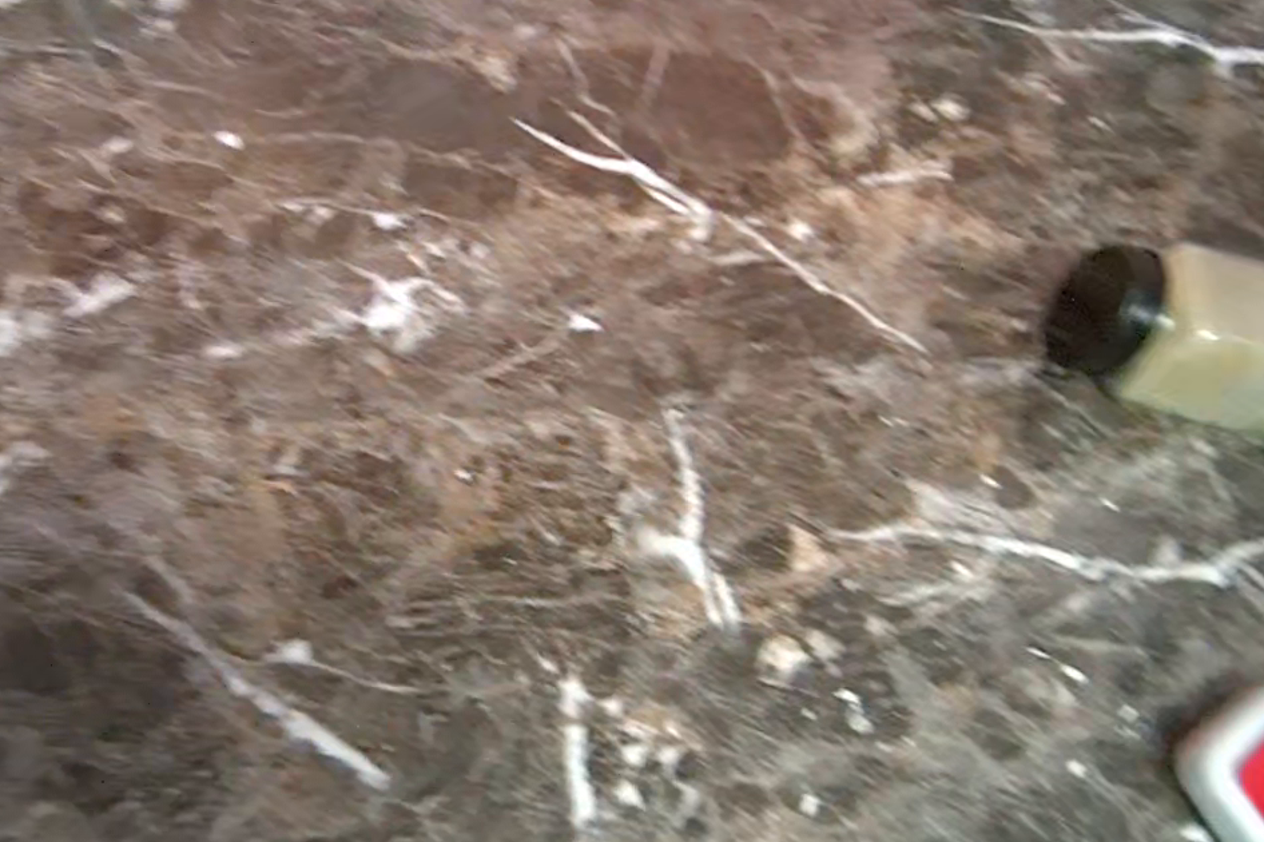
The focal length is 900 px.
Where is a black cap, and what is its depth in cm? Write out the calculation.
Location: (1102, 322)
Edges: (1063, 287), (1152, 332)
Apparent span = sqrt((1152 - 1063)**2 + (332 - 287)**2) = 100 px
Physical span ~ 3.4 cm
Depth = focal length * physical span / apparent span = 900 * 3.4 / 100 = 30.6 cm
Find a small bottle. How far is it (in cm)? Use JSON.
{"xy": [1219, 338], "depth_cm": 30.3}
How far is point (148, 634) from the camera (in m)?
0.243
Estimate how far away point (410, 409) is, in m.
0.284
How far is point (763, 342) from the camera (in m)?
0.319
